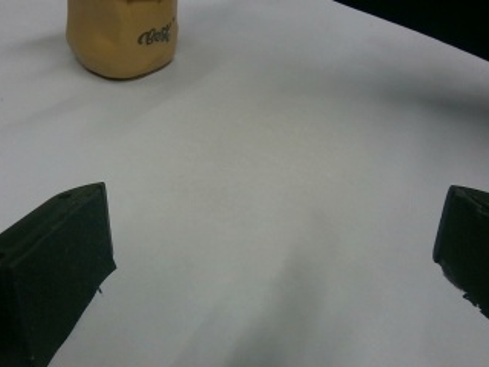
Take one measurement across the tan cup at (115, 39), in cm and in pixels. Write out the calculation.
Actual size ≈ 8.0 cm
Edges: (68, 39), (176, 39)
Size in the image = 176 - 68 = 108 px
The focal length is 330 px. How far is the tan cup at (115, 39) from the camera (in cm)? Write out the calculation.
Depth = focal length * actual size / size in the image = 330 * 8.0 / 108 = 24.4 cm
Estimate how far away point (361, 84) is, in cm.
32.8
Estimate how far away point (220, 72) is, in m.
0.29
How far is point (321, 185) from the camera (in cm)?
21.8
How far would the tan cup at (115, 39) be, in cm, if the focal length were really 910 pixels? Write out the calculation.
Depth = focal length * actual size / size in the image = 910 * 8.0 / 108 = 67.4 cm
